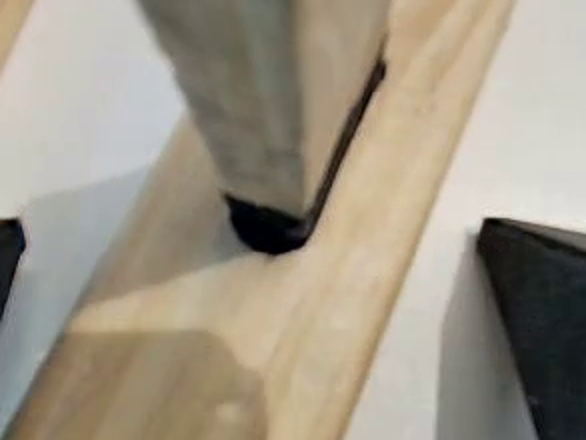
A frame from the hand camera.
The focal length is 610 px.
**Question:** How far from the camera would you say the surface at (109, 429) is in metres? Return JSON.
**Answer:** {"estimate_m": 0.085}

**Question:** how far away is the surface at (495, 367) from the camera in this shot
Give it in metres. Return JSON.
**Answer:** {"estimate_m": 0.096}

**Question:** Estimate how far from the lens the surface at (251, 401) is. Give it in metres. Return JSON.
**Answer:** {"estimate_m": 0.086}

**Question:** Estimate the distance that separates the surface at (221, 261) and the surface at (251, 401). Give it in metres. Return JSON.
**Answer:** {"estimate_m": 0.021}

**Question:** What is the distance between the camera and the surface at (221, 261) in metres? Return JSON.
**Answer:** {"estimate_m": 0.093}

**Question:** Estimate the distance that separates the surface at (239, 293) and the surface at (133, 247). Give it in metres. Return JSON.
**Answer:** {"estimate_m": 0.019}

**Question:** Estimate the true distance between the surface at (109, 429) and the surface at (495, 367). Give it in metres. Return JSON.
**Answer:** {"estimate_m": 0.058}

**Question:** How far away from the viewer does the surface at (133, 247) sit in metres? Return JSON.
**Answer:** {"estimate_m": 0.094}

